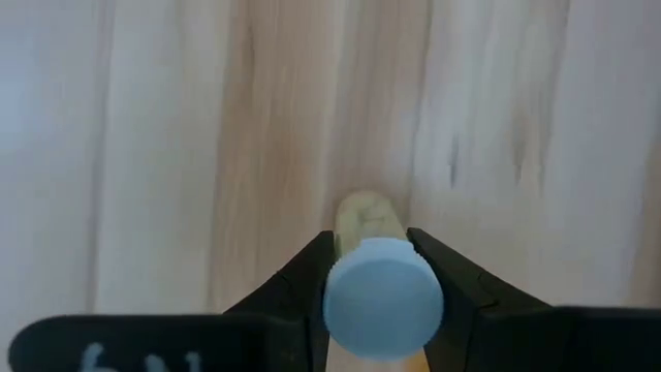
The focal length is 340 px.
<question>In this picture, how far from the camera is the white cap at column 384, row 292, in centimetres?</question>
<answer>7.7 cm</answer>
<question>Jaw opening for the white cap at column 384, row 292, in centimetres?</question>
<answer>2.7 cm</answer>
